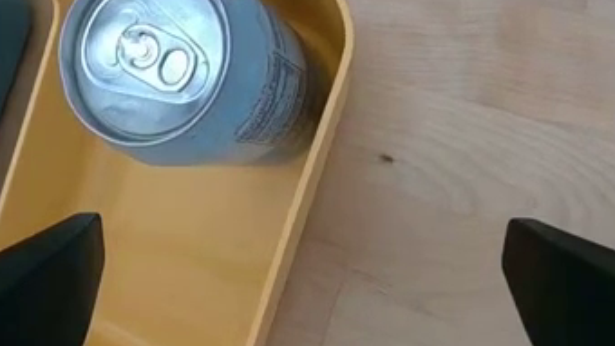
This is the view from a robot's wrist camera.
Work out how far the gripper fingertips are from the orange tray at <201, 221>.
The straight-line distance between the gripper tips and the orange tray is 183 mm.
In the picture from the camera on the wrist, what's the up/down difference between the silver can at <189, 86> and the gripper's direction line?
Relative to where the jaws point in the wrist view, the silver can at <189, 86> is 11 mm up.
Could you tell me how far to the left or right the silver can at <189, 86> is from the fingers?
Relative to the jaws, the side-to-side position of the silver can at <189, 86> is 27 mm left.
How far is the silver can at <189, 86> in front of your fingers, counting only the gripper's forward direction?
The silver can at <189, 86> lies ahead of the gripper tips, along the gripper axis, by 60 mm.
